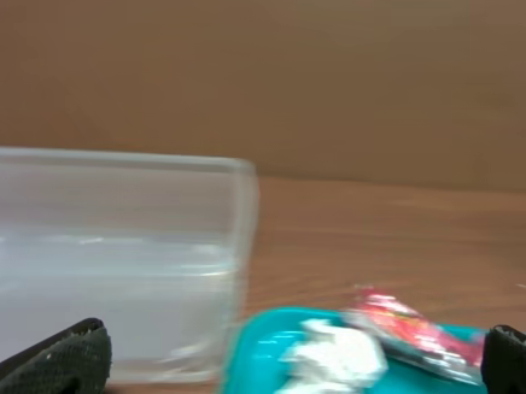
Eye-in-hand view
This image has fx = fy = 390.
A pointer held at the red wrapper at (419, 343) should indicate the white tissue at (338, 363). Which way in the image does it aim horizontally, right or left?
left

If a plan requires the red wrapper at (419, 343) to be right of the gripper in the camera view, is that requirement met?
yes

